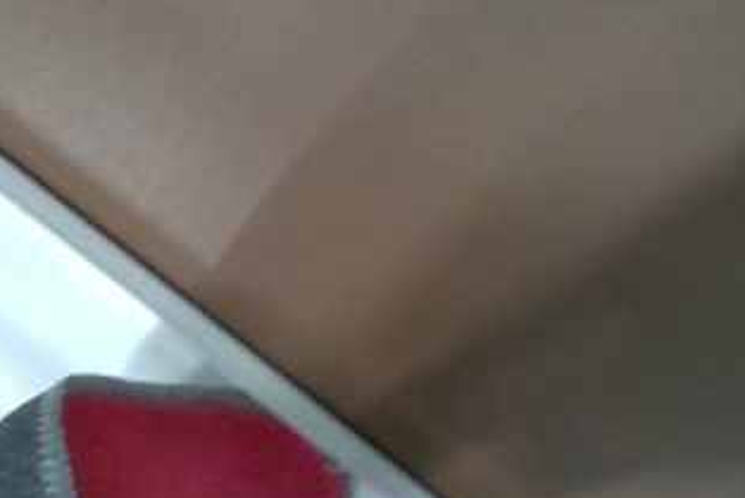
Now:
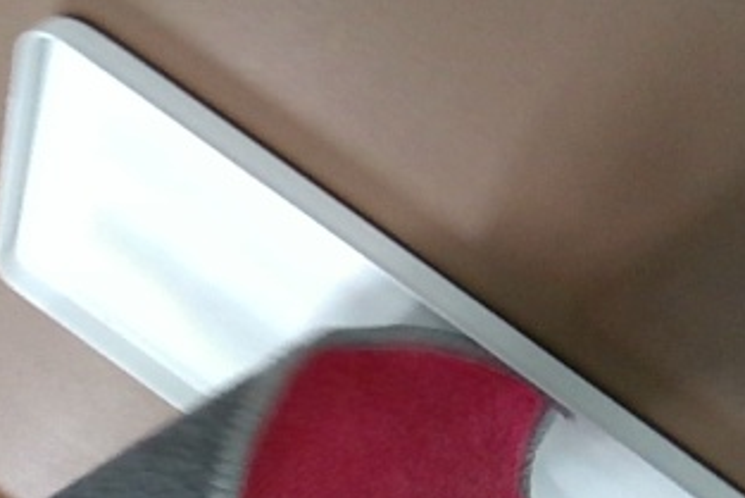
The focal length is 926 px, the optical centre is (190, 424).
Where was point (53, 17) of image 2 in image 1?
out of view
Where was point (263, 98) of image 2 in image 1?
[40, 141]
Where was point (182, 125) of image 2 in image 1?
out of view
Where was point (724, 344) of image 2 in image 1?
[447, 390]
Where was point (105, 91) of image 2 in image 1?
out of view
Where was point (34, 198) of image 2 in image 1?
out of view
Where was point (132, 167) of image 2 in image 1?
out of view
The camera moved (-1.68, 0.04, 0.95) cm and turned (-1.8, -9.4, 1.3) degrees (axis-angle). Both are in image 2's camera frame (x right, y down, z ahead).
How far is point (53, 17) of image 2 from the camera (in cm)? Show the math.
Same point in image 1: out of view, so can't triangulate
Depth ≈ 21.2 cm
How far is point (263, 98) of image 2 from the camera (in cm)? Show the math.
Same point in image 1: (40, 141)
Lens distortion: small
Without the rotation = (40, 141) rotated by (1.8, 9.4, -1.3) degrees = (186, 115)
Disparity in x = 186 - 263 = -77 px
Pixels from centre = 186 - 190 = -4 px
Depth = (focal length * move right - pixels from centre * move ahead) / disparity = (926 * (-1.68) - (-4) * 0.95) / (-77) = (-1555.68 - (-3.8)) / (-77) = -1551.88 / (-77) = 20.2 cm
